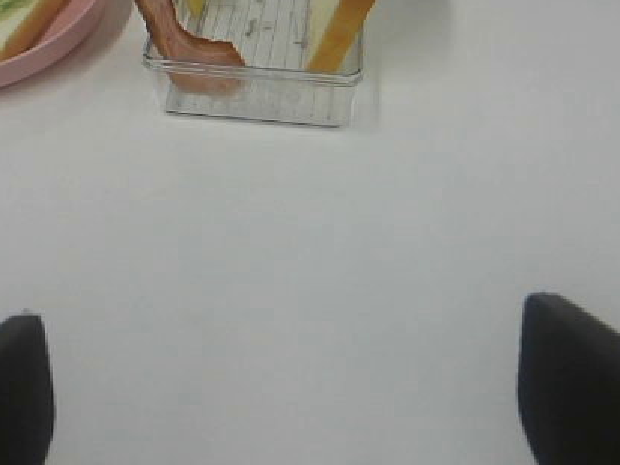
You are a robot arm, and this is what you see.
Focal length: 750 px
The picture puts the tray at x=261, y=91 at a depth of 44.8 cm.
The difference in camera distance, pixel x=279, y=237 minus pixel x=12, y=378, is 31.4 cm.
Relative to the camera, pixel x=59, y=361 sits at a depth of 37.1 cm.
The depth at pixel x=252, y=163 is 44.8 cm.
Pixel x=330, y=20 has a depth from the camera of 44.7 cm.
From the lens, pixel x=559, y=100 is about 48.7 cm away.
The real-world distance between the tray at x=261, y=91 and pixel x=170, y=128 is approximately 6.2 cm.
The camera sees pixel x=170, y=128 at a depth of 46.1 cm.
